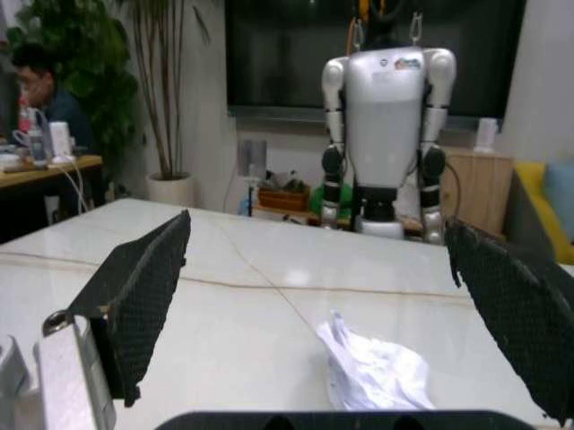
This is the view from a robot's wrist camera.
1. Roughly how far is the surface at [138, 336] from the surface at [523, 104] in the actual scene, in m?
2.41 m or so.
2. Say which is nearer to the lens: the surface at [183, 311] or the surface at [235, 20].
The closer one is the surface at [183, 311].
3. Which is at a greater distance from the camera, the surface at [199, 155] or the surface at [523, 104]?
The surface at [199, 155] is more distant.
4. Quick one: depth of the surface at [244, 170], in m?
Approximately 1.93 m.
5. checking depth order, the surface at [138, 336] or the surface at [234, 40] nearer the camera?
I'd say the surface at [138, 336].
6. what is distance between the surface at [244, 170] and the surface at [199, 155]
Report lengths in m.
0.85 m or so.
